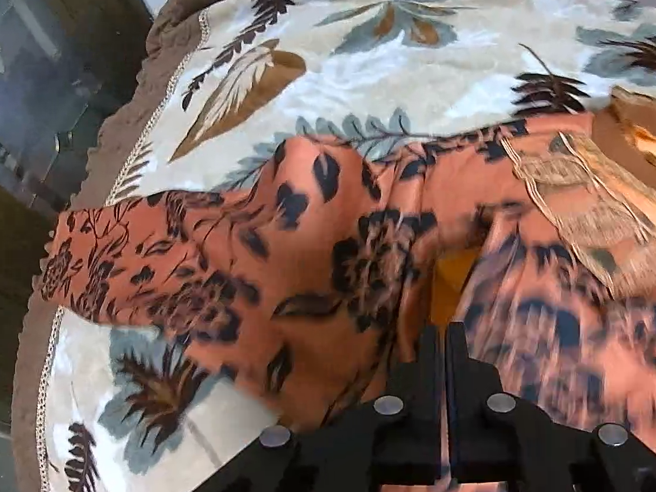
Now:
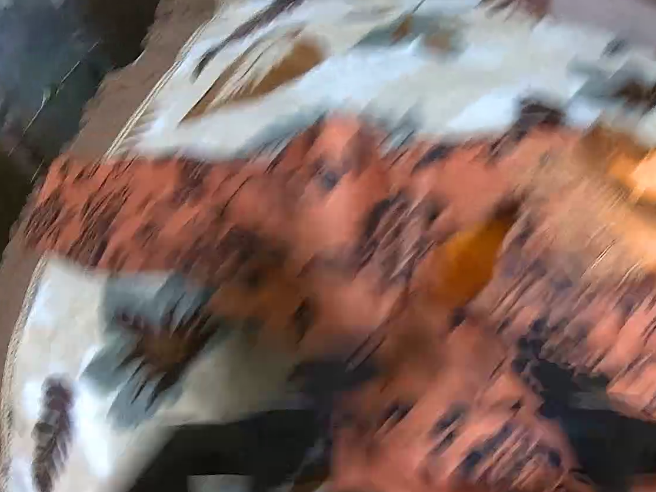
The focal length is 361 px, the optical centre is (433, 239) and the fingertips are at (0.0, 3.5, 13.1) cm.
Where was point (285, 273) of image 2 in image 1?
[261, 315]
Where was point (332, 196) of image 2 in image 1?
[302, 223]
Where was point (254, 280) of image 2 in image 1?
[236, 322]
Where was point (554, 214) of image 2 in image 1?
[568, 212]
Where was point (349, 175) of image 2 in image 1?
[318, 198]
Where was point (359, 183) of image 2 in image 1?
[331, 206]
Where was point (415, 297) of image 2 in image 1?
[401, 331]
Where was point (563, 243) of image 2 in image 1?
[582, 244]
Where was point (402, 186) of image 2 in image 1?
[385, 203]
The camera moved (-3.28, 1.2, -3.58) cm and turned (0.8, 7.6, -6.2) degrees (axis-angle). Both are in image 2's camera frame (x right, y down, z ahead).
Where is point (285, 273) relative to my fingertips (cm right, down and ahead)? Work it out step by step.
Match in image 1: (261, 315)
Lens distortion: too large to triangulate
Estimated depth ≈ 20.0 cm
Right of the camera ≈ -8.8 cm
Down from the camera ≈ 2.0 cm
From the fingertips = (right, down, depth) - fingertips = (-8.8, 2.0, 20.0) - (0.0, 3.5, 13.1) = (-8.8, -1.5, 6.9) cm
Between the fingers? no
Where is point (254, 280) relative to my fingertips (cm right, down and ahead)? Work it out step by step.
Match in image 1: (236, 322)
Lens distortion: too large to triangulate
Estimated depth ≈ 20.2 cm
Right of the camera ≈ -11.1 cm
Down from the camera ≈ 2.5 cm
From the fingertips = (right, down, depth) - fingertips = (-11.1, 2.5, 20.2) - (0.0, 3.5, 13.1) = (-11.1, -1.0, 7.1) cm
Between the fingers? no
